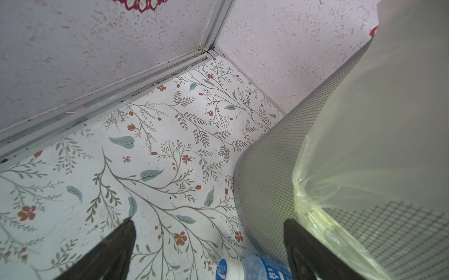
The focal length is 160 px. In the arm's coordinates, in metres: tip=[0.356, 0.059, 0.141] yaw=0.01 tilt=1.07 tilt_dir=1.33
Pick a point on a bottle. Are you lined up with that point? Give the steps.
Bottle: pixel (242, 268)
Where the gripper would land if lowered vertically: (169, 234)
Offset right in the image ≈ 0.078 m
Offset up in the image ≈ -0.033 m
Image right, in the arm's axes = (cos(yaw), sin(yaw)) = (cos(0.01), sin(0.01)) = (1.000, 0.010)
Image up, in the arm's axes = (-sin(yaw), cos(yaw)) = (-0.010, 1.000)
Move = offset right · image right + offset up · image up = 0.078 · (1.000, 0.010) + (-0.033) · (-0.010, 1.000) = (0.078, -0.032) m
Goal = tip + move = (0.356, 0.059) + (0.078, -0.032) = (0.434, 0.027) m
Distance to move = √(0.078² + (-0.032)²) = 0.084 m
Lined up (within 0.02 m)? 0.084 ≥ 0.02, so no
